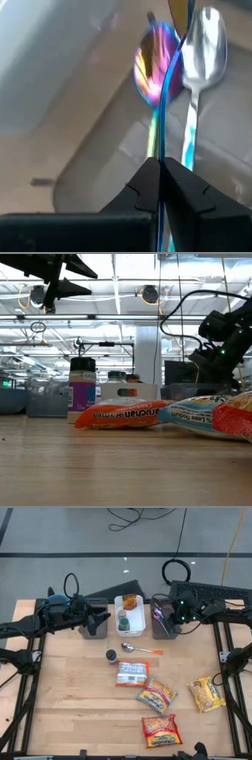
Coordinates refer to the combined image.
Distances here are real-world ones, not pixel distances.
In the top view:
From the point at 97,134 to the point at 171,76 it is 7.2 centimeters.
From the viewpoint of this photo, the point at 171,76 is 13.9 centimeters away.
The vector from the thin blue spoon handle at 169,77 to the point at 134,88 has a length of 4.0 centimeters.
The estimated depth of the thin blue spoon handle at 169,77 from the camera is 13.8 centimeters.
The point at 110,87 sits 18.0 centimeters from the camera.
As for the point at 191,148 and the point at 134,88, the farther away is the point at 134,88.
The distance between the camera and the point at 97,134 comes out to 17.5 centimeters.
